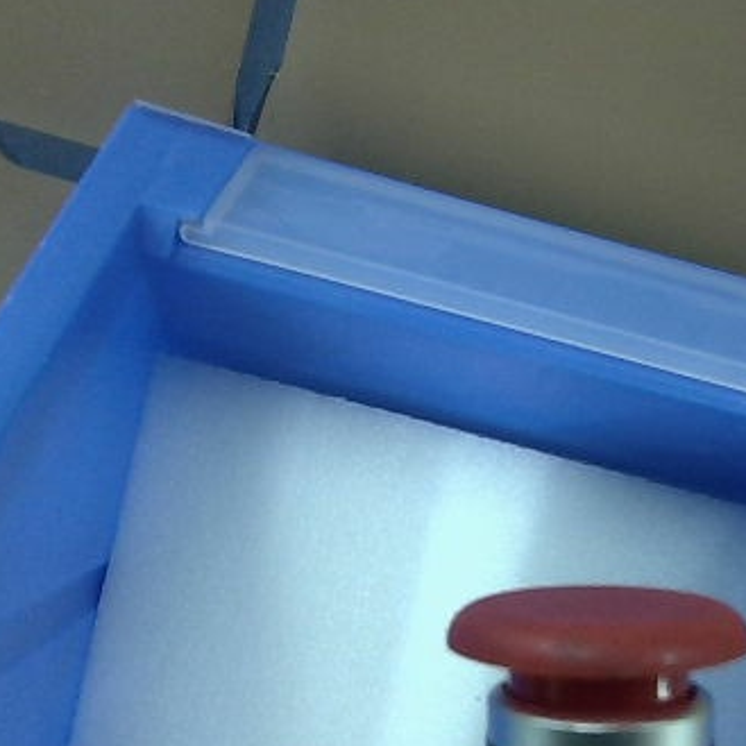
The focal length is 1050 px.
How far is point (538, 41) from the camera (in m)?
0.277
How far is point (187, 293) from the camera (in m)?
0.223
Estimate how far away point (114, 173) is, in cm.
21.2
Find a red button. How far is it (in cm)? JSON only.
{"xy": [590, 651], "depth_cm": 13.7}
